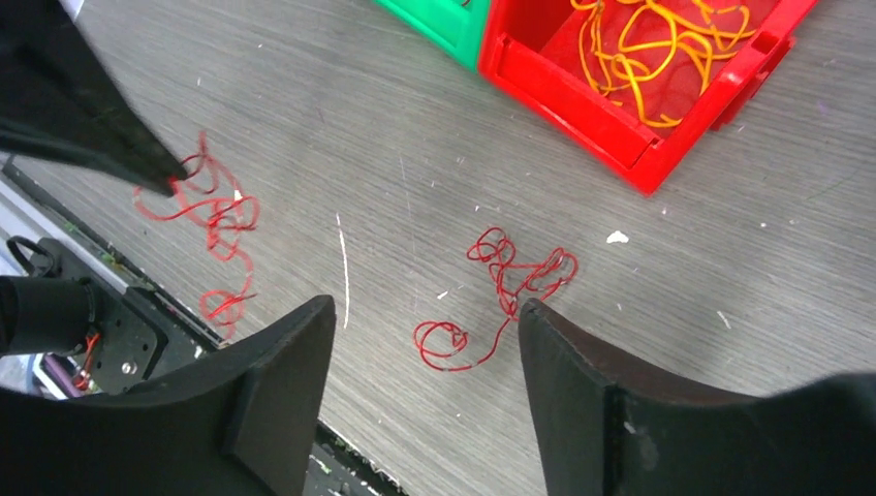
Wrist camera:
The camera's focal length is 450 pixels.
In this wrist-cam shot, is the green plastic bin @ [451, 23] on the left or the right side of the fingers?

Right

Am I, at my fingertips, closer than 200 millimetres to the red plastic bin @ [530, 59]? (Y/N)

Y

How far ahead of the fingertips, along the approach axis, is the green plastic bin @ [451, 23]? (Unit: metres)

0.18 metres

